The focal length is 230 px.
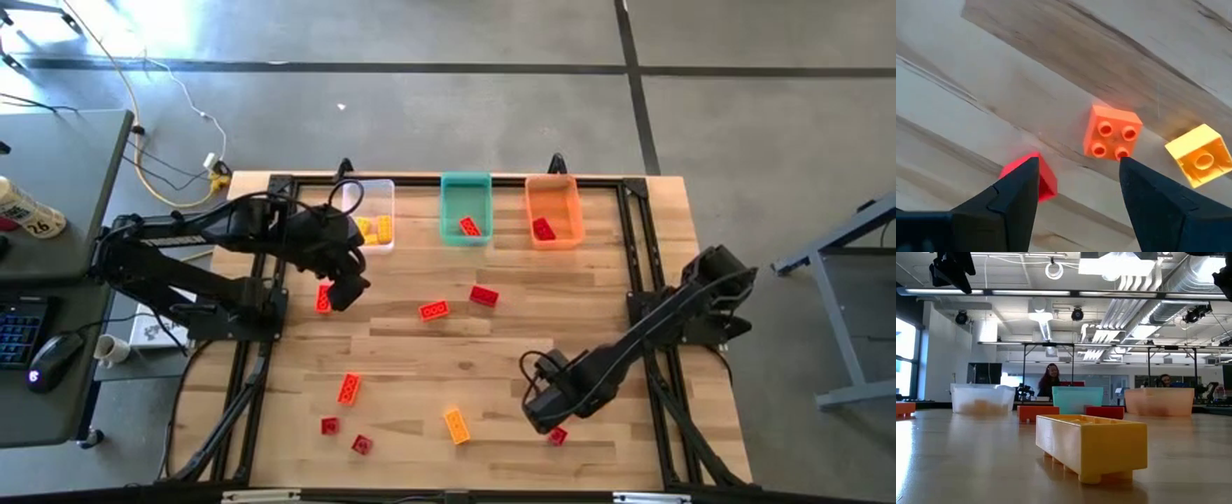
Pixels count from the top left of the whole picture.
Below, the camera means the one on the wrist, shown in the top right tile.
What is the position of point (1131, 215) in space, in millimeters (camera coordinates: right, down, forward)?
(27, 35, 90)

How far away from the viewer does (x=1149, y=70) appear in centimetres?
15.3

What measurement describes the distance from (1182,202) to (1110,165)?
0.400 ft

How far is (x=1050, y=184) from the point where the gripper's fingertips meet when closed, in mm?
68

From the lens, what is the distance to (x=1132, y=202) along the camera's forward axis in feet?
0.297

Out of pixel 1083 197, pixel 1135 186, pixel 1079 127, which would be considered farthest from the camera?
pixel 1083 197

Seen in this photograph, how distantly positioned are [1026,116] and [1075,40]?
0.208 feet

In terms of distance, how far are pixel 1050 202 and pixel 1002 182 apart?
135mm

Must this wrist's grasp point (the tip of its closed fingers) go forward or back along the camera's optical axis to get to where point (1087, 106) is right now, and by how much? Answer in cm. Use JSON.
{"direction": "forward", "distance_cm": 5.5}

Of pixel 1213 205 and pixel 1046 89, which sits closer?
pixel 1213 205

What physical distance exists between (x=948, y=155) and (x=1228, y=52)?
216 mm

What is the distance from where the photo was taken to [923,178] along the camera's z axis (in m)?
0.191

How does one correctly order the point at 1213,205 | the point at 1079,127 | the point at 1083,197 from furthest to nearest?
the point at 1083,197 → the point at 1079,127 → the point at 1213,205

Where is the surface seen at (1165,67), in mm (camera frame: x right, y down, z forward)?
(68, -39, 152)

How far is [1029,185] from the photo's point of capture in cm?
8.1

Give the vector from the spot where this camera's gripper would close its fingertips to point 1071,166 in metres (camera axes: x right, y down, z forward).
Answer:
(-0.002, 0.015, 0.076)

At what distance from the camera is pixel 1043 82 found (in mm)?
157

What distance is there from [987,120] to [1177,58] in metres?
0.139

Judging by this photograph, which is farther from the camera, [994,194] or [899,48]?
[899,48]

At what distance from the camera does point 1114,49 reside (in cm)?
14.8

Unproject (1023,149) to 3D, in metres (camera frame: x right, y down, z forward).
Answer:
(-0.032, 0.019, 0.179)

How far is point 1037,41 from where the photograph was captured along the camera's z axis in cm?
14.5

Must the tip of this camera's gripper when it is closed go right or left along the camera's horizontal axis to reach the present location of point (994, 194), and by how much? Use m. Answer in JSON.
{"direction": "left", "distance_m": 0.030}

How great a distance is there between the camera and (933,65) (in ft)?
0.497

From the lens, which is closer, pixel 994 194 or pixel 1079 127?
pixel 994 194

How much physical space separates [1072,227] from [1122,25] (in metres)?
0.177

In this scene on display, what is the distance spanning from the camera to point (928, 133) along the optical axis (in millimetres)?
173
